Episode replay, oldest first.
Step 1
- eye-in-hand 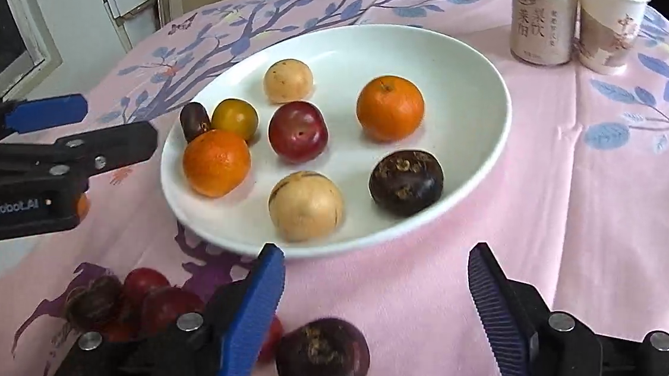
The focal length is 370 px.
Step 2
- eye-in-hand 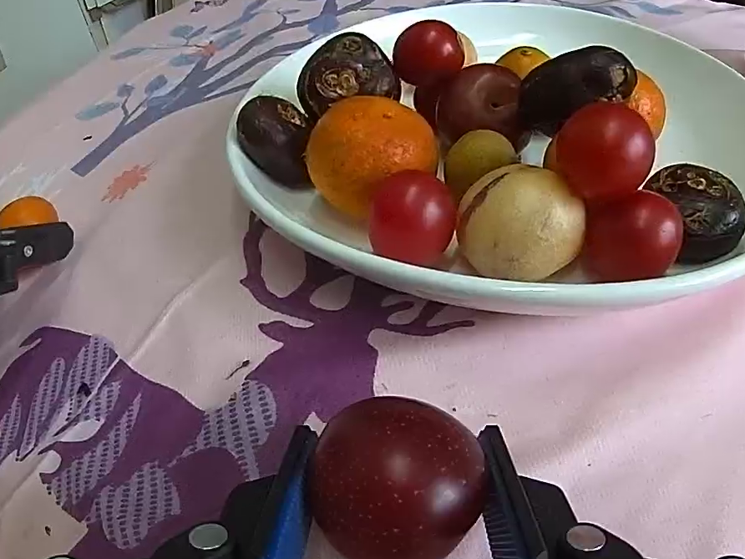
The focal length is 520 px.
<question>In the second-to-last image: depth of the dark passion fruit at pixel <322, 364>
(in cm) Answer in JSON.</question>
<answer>{"value_cm": 13.9}</answer>
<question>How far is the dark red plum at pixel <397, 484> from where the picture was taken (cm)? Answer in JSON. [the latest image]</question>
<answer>{"value_cm": 9.5}</answer>
